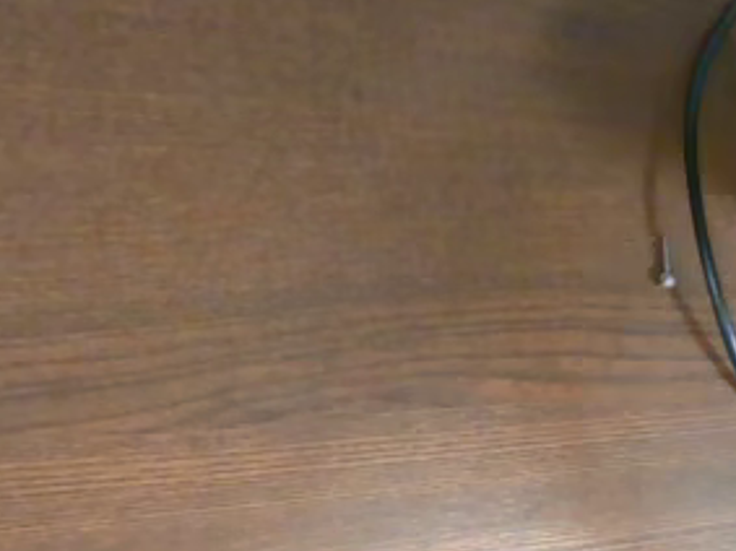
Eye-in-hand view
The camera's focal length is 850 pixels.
> Could you check if the spot at (133, 97) is closer to the camera than 700 mm? Return a boolean.
True
> Please report the distance between the lens and the spot at (263, 492). Give it in mm.
303
> For this image, is the spot at (373, 206) less than 500 mm away from the camera? Return a boolean.
True
> From this vantage point, how far off is the spot at (107, 126)? Give it in mm.
298
> Of the spot at (245, 448) and the spot at (602, 440), which is a longer way from the camera?
spot at (602, 440)
> How far does the spot at (386, 497) lie from the point of view of this shot? Give it in mm.
318
